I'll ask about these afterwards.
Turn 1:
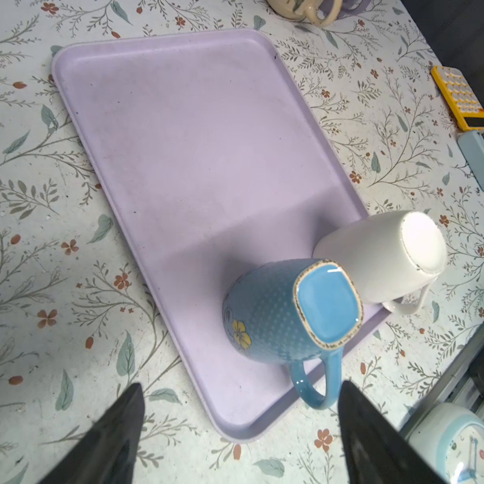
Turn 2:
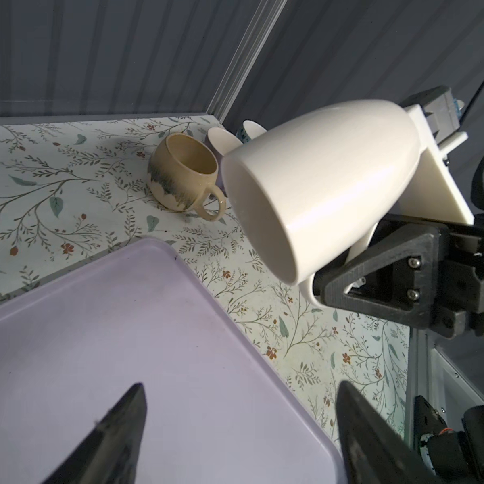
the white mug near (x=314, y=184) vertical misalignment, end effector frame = up: 5.2 centimetres
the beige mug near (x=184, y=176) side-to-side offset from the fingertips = left: 7.4 centimetres
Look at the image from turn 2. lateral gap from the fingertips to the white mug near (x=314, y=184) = right: 3.6 centimetres
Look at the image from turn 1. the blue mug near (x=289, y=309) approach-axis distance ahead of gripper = 7.3 centimetres
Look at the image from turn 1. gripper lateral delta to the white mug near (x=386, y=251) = right: 12.3 centimetres
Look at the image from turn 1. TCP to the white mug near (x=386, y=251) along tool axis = 13.6 centimetres
